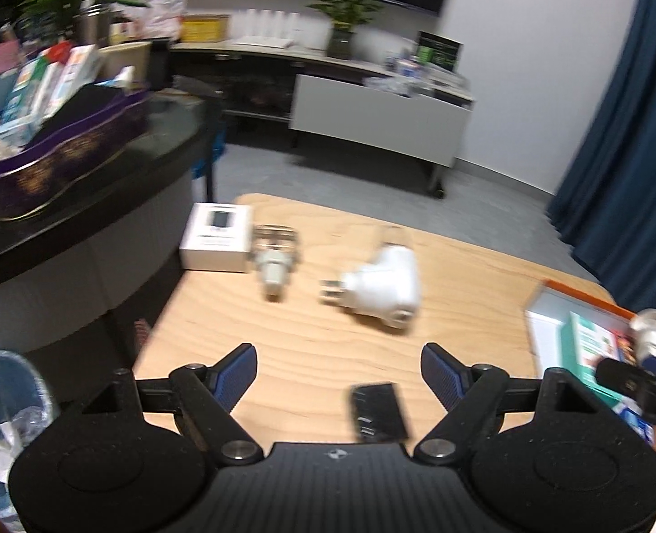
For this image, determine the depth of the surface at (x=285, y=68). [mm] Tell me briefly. The surface at (x=285, y=68) appears at a camera distance of 1128 mm.
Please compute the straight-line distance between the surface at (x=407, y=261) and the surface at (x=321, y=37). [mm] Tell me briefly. The surface at (x=407, y=261) and the surface at (x=321, y=37) sit about 1422 mm from each other.
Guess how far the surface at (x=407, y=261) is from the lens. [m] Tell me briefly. Relative to the camera, the surface at (x=407, y=261) sits at a depth of 0.28 m.
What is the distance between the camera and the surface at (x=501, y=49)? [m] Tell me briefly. The depth of the surface at (x=501, y=49) is 1.17 m.
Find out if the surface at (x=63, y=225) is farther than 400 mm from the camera nope
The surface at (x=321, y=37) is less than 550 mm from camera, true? nope
